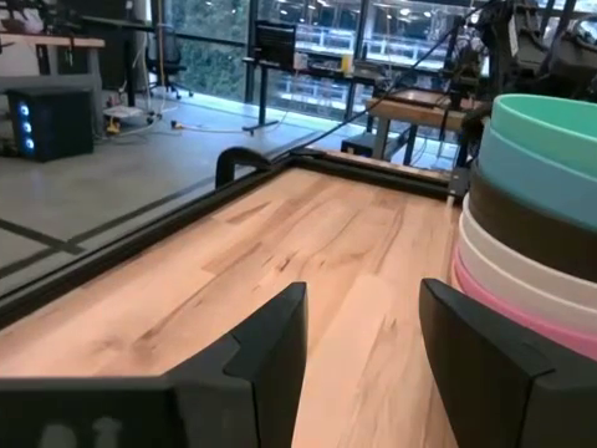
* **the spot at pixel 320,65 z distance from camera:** 4.7 m
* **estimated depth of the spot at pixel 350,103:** 5.1 m
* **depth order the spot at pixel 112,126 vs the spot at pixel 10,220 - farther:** the spot at pixel 112,126
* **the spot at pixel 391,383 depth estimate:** 0.3 m
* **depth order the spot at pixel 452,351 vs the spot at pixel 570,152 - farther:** the spot at pixel 570,152
